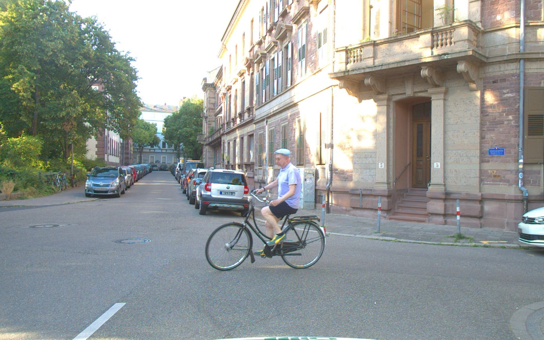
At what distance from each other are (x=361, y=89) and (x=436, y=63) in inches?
124

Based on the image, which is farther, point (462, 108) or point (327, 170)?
point (327, 170)

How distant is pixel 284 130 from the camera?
23.9 meters

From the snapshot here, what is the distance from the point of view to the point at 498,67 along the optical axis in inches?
516

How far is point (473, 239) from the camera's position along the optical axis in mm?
11313

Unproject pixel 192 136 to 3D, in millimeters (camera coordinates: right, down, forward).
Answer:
(-13977, -4964, 76276)

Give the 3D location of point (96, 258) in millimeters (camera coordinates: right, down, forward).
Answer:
(-2903, 1407, 7383)

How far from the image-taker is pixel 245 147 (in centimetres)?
3433

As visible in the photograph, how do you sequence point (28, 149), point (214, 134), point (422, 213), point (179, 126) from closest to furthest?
point (422, 213) → point (28, 149) → point (214, 134) → point (179, 126)

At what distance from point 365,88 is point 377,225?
4969 millimetres

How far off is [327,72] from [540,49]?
7542mm

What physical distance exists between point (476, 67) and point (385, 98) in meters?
3.05

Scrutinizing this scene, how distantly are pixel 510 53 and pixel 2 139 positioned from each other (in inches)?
1000

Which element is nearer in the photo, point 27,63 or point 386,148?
point 386,148

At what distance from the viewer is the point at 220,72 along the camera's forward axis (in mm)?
55294

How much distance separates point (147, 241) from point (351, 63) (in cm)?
936

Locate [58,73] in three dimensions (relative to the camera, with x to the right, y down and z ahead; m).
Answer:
(-16.70, -6.82, 35.07)

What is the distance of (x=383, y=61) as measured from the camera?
570 inches

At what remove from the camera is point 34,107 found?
27.6 m

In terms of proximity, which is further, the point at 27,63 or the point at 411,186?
the point at 27,63

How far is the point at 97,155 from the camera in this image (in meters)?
55.7

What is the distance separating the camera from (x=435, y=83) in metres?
13.9

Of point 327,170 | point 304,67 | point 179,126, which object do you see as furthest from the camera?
point 179,126
